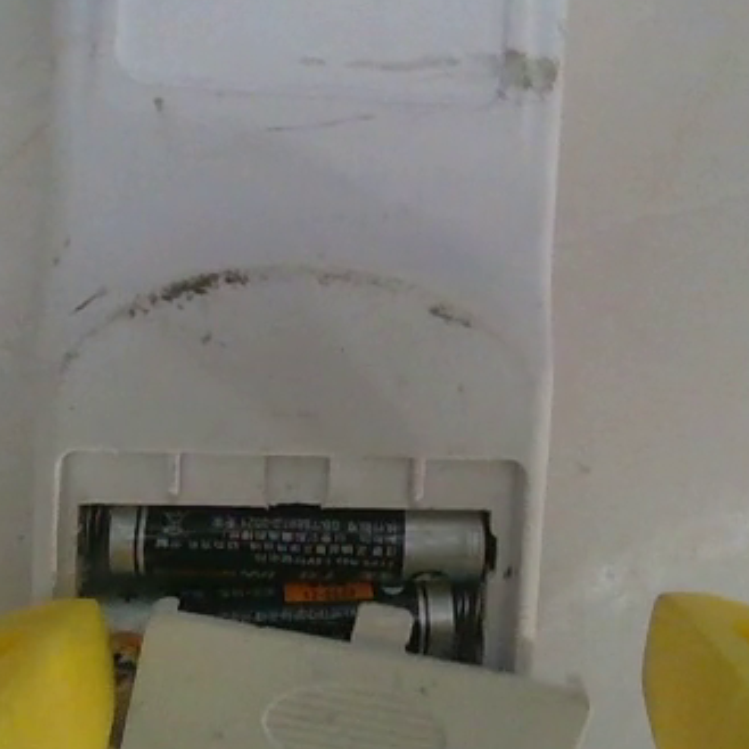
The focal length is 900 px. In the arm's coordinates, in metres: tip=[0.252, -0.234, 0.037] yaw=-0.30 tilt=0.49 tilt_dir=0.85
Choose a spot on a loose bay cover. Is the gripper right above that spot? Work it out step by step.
Loose bay cover: pixel (349, 731)
Spot straight below the gripper: (375, 641)
Offset right in the image ≈ -0.004 m
Offset up in the image ≈ -0.008 m
Image right, in the arm's axes = (cos(yaw), sin(yaw)) = (cos(-0.30), sin(-0.30)) = (0.955, -0.296)
Image up, in the arm's axes = (-sin(yaw), cos(yaw)) = (0.296, 0.955)
Move = offset right × image right + offset up × image up = -0.004 × (0.955, -0.296) + (-0.008) × (0.296, 0.955) = (-0.006, -0.006) m
Goal = tip + move = (0.252, -0.234) + (-0.006, -0.006) = (0.246, -0.240) m
Distance to move = √((-0.006)² + (-0.006)²) = 0.008 m
Lined up (within 0.02 m)? 0.008 < 0.02, so yes
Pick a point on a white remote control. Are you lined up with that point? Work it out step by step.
White remote control: pixel (315, 287)
Spot straight below the gripper: (375, 641)
Offset right in the image ≈ -0.005 m
Offset up in the image ≈ 0.037 m
Image right, in the arm's axes = (cos(yaw), sin(yaw)) = (cos(-0.30), sin(-0.30)) = (0.955, -0.296)
Image up, in the arm's axes = (-sin(yaw), cos(yaw)) = (0.296, 0.955)
Move = offset right × image right + offset up × image up = -0.005 × (0.955, -0.296) + 0.037 × (0.296, 0.955) = (0.006, 0.037) m
Goal = tip + move = (0.252, -0.234) + (0.006, 0.037) = (0.258, -0.197) m
Distance to move = √(0.006² + 0.037²) = 0.037 m
Lined up (within 0.02 m)? 0.037 ≥ 0.02, so no
